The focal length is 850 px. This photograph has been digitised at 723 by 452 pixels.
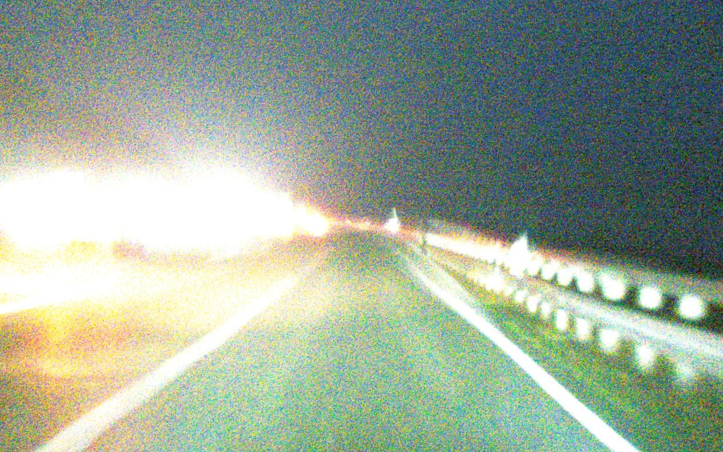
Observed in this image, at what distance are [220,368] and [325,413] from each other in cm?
206

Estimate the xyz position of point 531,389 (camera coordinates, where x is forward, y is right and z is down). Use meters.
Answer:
(8.08, 1.61, 1.47)

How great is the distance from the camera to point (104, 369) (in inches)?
331

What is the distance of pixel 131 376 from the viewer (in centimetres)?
809

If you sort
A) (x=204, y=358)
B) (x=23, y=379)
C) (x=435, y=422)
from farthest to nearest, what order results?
(x=204, y=358) > (x=23, y=379) > (x=435, y=422)

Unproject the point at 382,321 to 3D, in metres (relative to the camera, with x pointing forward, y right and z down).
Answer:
(13.18, 0.32, 1.40)

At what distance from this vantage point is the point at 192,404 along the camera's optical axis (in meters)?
7.00

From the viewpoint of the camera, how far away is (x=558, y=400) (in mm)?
7509

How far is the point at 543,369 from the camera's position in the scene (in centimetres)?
924

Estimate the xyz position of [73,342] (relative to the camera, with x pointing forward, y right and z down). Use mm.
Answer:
(10199, -3459, 1331)

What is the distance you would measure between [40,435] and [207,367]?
2.93m

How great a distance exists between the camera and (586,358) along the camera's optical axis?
1038 cm

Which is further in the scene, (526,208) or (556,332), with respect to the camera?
(526,208)

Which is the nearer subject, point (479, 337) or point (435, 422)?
point (435, 422)

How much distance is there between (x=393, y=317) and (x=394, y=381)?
5.17 m

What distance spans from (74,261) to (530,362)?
58.3 ft

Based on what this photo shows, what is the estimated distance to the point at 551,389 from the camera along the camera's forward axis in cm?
806

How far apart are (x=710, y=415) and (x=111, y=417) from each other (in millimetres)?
5012

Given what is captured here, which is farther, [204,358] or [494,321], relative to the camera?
[494,321]

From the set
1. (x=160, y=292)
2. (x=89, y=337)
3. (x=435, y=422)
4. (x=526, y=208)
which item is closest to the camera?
(x=435, y=422)

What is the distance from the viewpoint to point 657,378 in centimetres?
914

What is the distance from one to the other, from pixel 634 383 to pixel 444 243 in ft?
88.0

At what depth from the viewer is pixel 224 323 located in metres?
12.3
